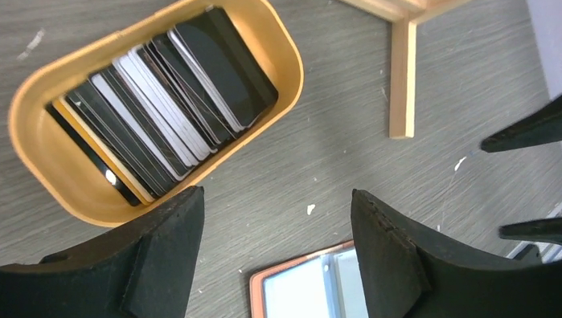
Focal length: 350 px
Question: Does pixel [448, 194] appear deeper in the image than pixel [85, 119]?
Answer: yes

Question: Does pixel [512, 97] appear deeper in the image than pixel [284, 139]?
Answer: yes

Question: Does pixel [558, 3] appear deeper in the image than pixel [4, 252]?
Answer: yes

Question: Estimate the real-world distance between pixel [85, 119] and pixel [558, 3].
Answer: around 675 mm

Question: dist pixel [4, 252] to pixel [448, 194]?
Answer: around 422 mm

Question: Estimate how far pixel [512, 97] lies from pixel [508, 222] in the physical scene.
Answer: around 182 mm

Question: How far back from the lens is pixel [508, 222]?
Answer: around 480 mm

